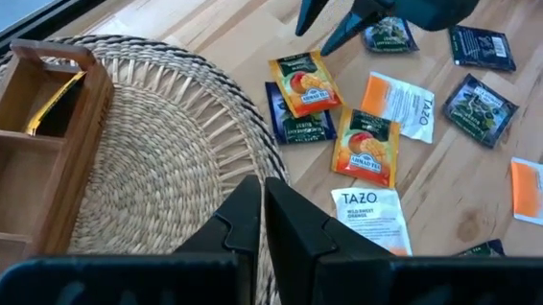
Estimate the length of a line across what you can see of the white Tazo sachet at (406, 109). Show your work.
True span ≈ 8.1 cm
Edges: (365, 95), (433, 118)
Span in the image = sqrt((433 - 365)^2 + (118 - 95)^2) = 72 px
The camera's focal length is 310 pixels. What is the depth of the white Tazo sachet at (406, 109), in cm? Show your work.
Distance from the camera = focal length * true span / span in the image = 310 * 8.1 / 72 = 34.9 cm
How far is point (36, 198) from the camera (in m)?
0.271
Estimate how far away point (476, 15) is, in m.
0.422
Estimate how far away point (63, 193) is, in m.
0.246
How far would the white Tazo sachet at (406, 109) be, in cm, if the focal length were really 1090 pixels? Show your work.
Distance from the camera = focal length * true span / span in the image = 1090 * 8.1 / 72 = 122.6 cm
